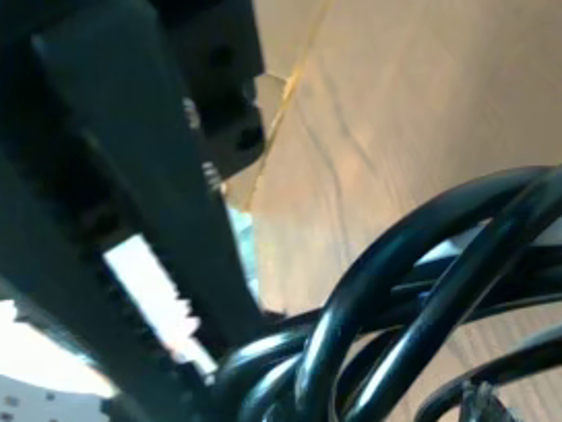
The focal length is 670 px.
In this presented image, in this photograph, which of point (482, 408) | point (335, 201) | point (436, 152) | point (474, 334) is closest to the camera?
point (482, 408)

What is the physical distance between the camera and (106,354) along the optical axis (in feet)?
0.336

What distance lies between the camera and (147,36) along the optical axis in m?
0.113

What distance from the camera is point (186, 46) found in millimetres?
147

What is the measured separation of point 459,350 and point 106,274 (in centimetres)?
27.8

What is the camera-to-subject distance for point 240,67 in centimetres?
15.7

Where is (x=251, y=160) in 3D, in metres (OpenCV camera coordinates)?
(-0.007, -0.013, 0.174)

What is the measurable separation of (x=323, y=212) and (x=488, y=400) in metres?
0.573

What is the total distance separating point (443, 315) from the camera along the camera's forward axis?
3.37 inches

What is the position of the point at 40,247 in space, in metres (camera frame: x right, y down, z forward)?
(-0.035, 0.005, 0.104)

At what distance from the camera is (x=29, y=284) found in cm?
10.3

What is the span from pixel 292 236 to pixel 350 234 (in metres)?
0.184

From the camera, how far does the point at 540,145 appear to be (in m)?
0.326

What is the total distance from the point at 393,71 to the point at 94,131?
1.605ft

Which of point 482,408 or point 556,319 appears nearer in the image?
point 482,408

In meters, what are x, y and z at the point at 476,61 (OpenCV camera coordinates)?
(0.126, -0.096, 0.419)

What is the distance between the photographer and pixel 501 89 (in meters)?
0.379

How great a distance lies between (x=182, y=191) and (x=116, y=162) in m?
0.011

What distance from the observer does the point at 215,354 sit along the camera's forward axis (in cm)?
10.7

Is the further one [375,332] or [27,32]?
[27,32]

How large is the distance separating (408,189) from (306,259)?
0.710ft

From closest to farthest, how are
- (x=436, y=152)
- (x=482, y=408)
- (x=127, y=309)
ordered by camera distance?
1. (x=482, y=408)
2. (x=127, y=309)
3. (x=436, y=152)

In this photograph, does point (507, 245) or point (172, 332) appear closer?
point (507, 245)
